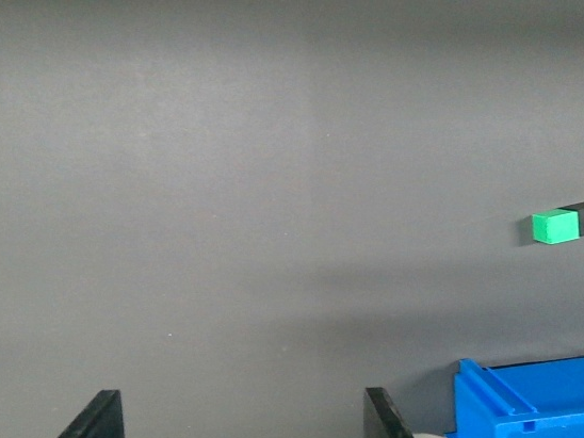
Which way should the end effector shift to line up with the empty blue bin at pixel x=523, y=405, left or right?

Right for the empty blue bin at pixel x=523, y=405.

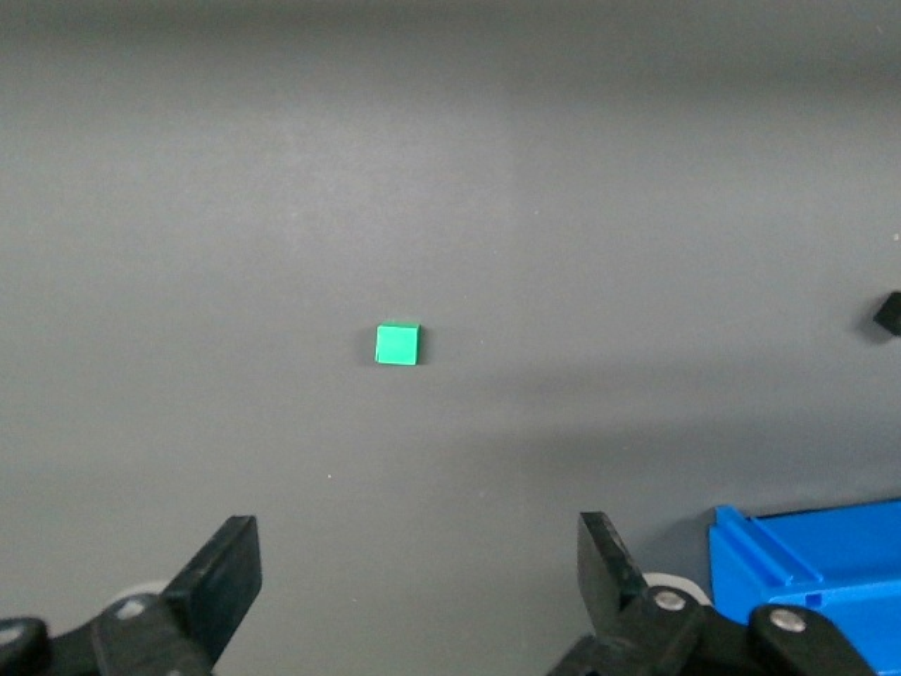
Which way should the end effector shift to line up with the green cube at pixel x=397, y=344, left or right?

Left for the green cube at pixel x=397, y=344.

